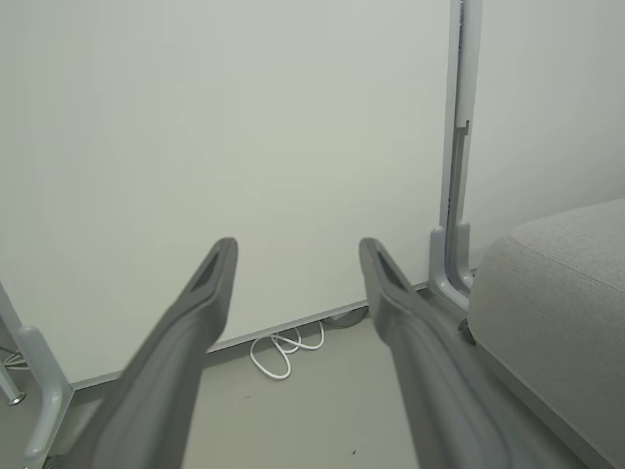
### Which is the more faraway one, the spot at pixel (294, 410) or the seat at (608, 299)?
That would be the spot at pixel (294, 410).

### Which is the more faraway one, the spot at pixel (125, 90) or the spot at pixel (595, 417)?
That would be the spot at pixel (125, 90).

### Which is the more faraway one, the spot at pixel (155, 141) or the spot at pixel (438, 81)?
That would be the spot at pixel (438, 81).

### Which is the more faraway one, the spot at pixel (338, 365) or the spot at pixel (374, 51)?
That would be the spot at pixel (338, 365).

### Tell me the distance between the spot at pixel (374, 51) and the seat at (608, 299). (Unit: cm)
About 56.7 cm.

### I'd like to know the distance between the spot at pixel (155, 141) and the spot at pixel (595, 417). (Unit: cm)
Straight line: 79.8 cm.

